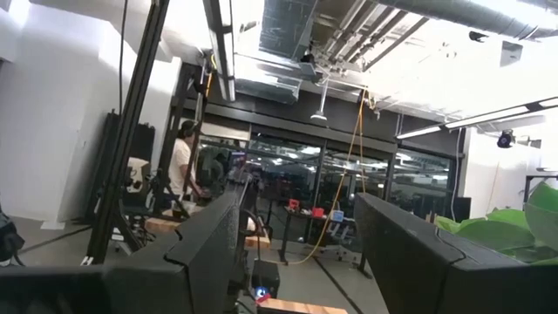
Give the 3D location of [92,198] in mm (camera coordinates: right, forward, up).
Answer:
(-2509, 3829, -597)

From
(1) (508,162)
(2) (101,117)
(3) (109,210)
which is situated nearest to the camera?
(3) (109,210)

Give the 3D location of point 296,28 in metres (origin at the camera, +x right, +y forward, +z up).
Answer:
(0.192, 2.880, 1.285)

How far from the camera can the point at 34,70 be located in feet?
11.381

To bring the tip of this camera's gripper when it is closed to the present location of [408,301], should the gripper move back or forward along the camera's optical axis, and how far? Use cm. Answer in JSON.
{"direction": "back", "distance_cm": 3.7}

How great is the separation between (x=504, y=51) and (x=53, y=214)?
514.7 centimetres

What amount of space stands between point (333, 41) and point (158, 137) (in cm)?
293.3

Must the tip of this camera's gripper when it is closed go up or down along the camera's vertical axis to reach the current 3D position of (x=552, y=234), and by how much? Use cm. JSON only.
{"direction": "down", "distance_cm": 2.4}

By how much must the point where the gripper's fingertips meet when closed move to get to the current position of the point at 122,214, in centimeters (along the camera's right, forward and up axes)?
(-41.5, 62.7, -13.7)

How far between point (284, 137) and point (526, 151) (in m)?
3.982

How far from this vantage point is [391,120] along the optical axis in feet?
16.669

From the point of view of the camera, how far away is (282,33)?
3027 mm

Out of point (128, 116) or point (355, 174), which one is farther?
point (355, 174)

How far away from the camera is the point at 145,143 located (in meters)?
4.368

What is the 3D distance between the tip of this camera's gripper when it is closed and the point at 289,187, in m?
4.786

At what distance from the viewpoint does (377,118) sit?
5076 millimetres

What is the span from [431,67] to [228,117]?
315.9 centimetres

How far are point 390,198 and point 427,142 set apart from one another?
1.221 meters

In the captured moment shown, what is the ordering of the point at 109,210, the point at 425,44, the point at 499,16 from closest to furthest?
1. the point at 109,210
2. the point at 499,16
3. the point at 425,44

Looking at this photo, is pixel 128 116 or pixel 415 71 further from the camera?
pixel 415 71

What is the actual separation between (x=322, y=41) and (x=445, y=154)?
3225 millimetres

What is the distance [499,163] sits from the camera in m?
4.662

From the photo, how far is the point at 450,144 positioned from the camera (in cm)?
505.2

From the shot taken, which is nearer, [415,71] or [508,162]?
[415,71]

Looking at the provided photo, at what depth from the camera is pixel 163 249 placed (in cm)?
6.4

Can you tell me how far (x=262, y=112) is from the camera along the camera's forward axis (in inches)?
196.41

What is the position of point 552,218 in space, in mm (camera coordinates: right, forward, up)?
(148, 152, -35)
